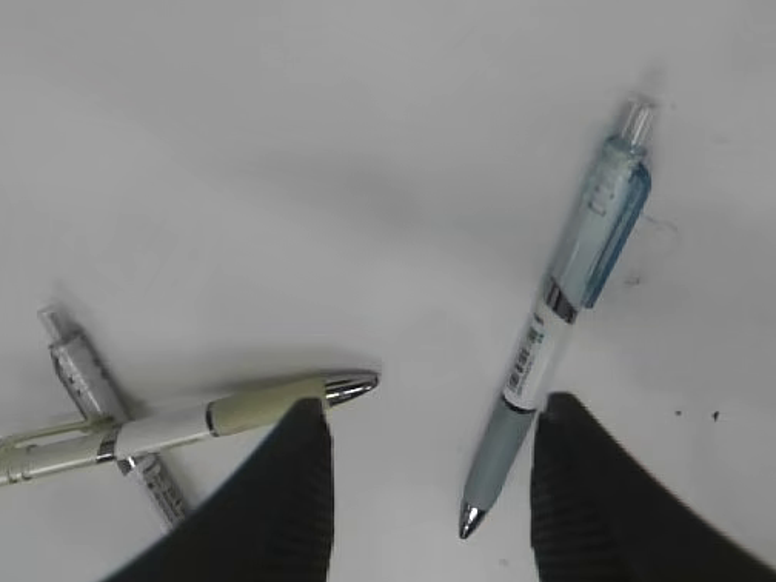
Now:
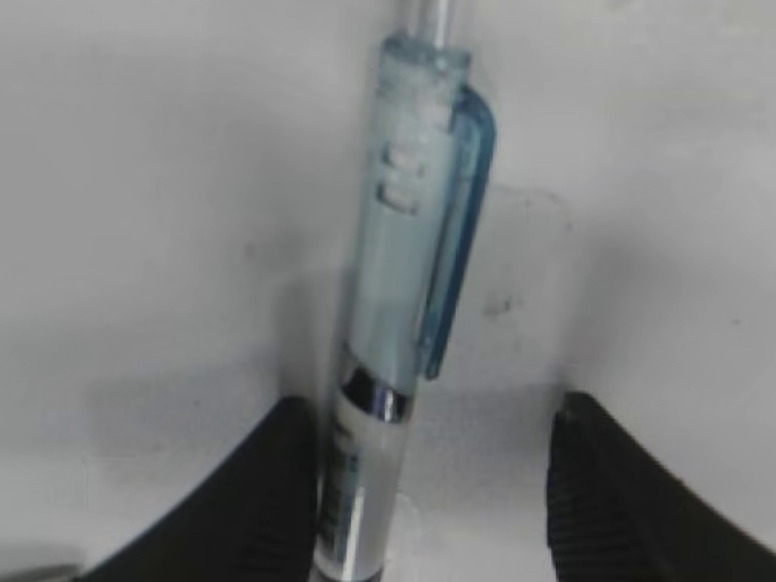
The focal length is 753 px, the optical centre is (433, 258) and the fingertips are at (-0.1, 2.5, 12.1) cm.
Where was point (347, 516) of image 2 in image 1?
[529, 367]
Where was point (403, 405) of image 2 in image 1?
[573, 314]
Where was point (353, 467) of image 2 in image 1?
[540, 340]
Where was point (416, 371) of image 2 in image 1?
[582, 301]
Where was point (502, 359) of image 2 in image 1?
[627, 306]
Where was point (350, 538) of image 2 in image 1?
[527, 381]
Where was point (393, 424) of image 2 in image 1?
[566, 323]
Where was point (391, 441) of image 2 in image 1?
[564, 331]
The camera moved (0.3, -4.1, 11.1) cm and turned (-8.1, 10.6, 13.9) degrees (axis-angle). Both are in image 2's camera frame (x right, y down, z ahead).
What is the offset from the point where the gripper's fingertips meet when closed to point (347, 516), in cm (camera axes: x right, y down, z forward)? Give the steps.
Same point in image 1: (529, 367)
Lens distortion: small
Without the rotation = (529, 367) rotated by (8.1, -10.6, -13.9) degrees = (400, 251)
Shift in y = 251 - 516 = -265 px
Pixels from centre = 251 - 258 = -7 px
Depth = (focal length * move down - pixels from centre * move ahead) / shift = (753 * (-4.1) - (-7) * 11.1) / (-265) = (-3087.3 - (-77.7)) / (-265) = -3009.6 / (-265) = 11.4 cm
Right of the camera = (x - centre x) * depth / focal length = (347 - 433) * 11.4 / 753 = -1.3 cm
Down from the camera = (y - centre y) * depth / focal length = (516 - 258) * 11.4 / 753 = 3.9 cm
Offset = (right, down, depth) - fingertips = (-1.3, 3.9, 11.4) - (-0.1, 2.5, 12.1) = (-1.2, 1.4, -0.7) cm
Would the fingertips close on that exact spot? yes
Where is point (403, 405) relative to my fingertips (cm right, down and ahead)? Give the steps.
Same point in image 1: (573, 314)
Lens distortion: small
Without the rotation = (573, 314) rotated by (8.1, -10.6, -13.9) degrees = (430, 190)
Shift in y = 190 - 405 = -215 px
Pixels from centre = 190 - 258 = -68 px
Depth = (focal length * move down - pixels from centre * move ahead) / shift = (753 * (-4.1) - (-68) * 11.1) / (-215) = (-3087.3 - (-754.8)) / (-215) = -2332.5 / (-215) = 10.8 cm
Right of the camera = (x - centre x) * depth / focal length = (403 - 433) * 10.8 / 753 = -0.4 cm
Down from the camera = (y - centre y) * depth / focal length = (405 - 258) * 10.8 / 753 = 2.1 cm
Offset = (right, down, depth) - fingertips = (-0.4, 2.1, 10.8) - (-0.1, 2.5, 12.1) = (-0.3, -0.4, -1.3) cm
Would the fingertips close on that exact spot? yes
